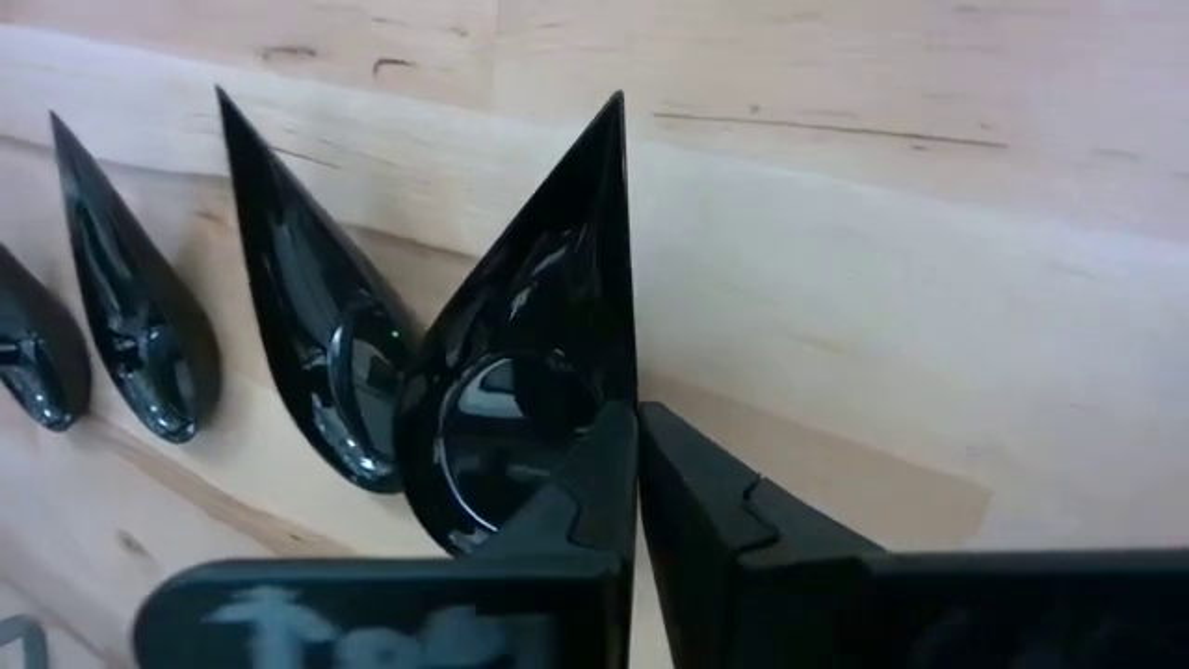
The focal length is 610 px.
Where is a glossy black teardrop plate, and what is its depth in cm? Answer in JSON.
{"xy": [340, 331], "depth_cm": 13.9}
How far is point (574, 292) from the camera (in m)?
0.100
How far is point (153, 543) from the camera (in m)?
0.225
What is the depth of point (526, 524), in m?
0.064
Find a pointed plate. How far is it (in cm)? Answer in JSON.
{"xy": [526, 355], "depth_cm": 10.6}
